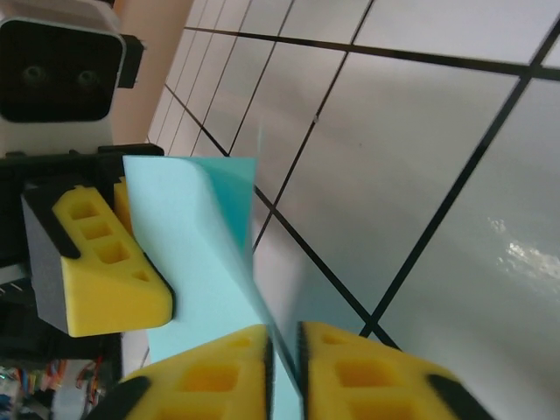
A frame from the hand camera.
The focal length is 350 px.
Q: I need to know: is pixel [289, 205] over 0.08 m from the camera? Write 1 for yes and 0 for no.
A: 1
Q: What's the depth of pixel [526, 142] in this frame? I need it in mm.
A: 102 mm.
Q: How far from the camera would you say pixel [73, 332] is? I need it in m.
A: 0.13 m.
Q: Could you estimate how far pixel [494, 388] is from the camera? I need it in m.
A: 0.09 m.
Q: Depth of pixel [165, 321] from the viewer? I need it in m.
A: 0.13 m.
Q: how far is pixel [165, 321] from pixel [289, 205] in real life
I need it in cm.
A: 10 cm.
